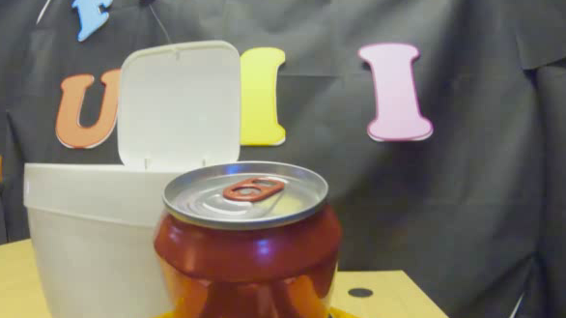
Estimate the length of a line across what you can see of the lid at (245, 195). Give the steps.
Real size ≈ 5.2 cm
Endpoints: (164, 202), (327, 189)
Apparent size = √((327 - 164)² + (202 - 189)²) = 164 px
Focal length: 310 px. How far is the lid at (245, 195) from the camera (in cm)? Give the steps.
Distance = focal length × real size / apparent size = 310 × 5.2 / 164 = 9.8 cm
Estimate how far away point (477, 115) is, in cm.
64.6
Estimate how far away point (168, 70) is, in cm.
40.0
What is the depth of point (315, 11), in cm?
77.9
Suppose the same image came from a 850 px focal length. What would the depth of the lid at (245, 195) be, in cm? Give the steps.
Distance = focal length × real size / apparent size = 850 × 5.2 / 164 = 27.0 cm
